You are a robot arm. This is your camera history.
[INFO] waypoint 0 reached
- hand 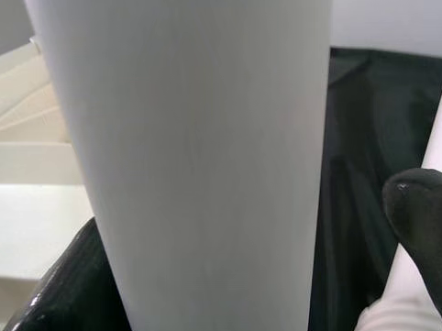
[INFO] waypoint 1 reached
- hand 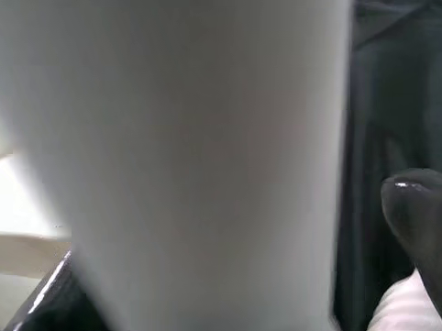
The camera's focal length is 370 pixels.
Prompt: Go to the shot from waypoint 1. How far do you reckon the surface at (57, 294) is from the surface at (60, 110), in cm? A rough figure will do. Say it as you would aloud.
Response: four centimetres

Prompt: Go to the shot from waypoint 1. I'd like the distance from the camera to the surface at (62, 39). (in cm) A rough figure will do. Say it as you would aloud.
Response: seven centimetres

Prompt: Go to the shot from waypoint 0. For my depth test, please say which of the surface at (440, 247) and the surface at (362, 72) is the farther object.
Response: the surface at (362, 72)

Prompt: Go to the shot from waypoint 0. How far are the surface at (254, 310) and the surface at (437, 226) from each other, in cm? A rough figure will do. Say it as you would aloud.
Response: four centimetres

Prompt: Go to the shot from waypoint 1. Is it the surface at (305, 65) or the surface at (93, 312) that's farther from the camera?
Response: the surface at (93, 312)

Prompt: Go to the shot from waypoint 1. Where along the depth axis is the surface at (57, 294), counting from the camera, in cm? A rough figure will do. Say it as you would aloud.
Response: seven centimetres

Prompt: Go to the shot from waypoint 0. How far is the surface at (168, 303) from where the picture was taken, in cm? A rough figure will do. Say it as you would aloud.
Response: six centimetres

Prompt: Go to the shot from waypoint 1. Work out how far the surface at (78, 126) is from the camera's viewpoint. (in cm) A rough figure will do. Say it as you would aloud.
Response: eight centimetres

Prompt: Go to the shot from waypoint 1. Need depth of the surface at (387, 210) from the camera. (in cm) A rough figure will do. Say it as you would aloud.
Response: ten centimetres

